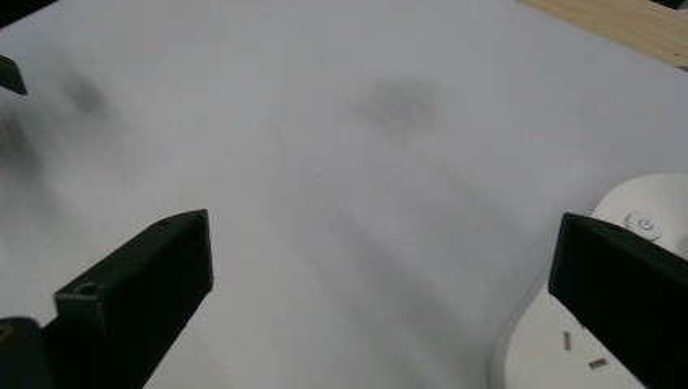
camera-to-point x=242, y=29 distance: 35 cm.
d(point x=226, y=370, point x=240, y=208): 10 cm.
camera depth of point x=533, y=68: 28 cm.
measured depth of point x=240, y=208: 25 cm.
